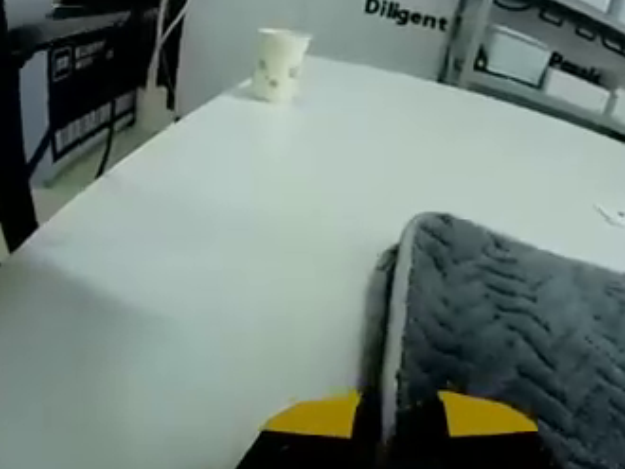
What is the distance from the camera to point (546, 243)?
27.1 cm

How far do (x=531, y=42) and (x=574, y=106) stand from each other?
458 millimetres

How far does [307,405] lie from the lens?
10.1cm

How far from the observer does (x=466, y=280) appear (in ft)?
0.622

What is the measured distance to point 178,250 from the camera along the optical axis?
0.207 meters

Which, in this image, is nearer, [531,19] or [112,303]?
[112,303]

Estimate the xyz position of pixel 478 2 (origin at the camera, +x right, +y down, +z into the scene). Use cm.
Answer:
(96.5, -144.8, 203.1)

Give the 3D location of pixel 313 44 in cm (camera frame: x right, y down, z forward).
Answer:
(-3.4, -120.5, 237.0)

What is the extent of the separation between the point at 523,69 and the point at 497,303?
2.292 meters

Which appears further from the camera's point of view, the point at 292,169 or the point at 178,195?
the point at 292,169

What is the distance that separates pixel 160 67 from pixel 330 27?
111.2 centimetres

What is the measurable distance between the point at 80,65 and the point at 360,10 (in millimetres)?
1681

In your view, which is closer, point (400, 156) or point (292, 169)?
point (292, 169)

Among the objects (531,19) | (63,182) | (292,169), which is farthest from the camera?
(531,19)

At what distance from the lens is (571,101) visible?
1924 millimetres

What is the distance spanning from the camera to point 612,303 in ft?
0.610

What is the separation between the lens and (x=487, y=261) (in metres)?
0.204

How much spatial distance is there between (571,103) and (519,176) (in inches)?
80.11

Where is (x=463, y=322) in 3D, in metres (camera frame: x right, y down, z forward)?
(0.065, 0.039, 0.164)

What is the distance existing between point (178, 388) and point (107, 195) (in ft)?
0.513

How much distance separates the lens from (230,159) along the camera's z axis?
312mm

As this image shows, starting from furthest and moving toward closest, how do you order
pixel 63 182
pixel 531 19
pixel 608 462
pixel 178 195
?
pixel 531 19 > pixel 63 182 > pixel 178 195 > pixel 608 462

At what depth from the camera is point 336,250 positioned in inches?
8.95
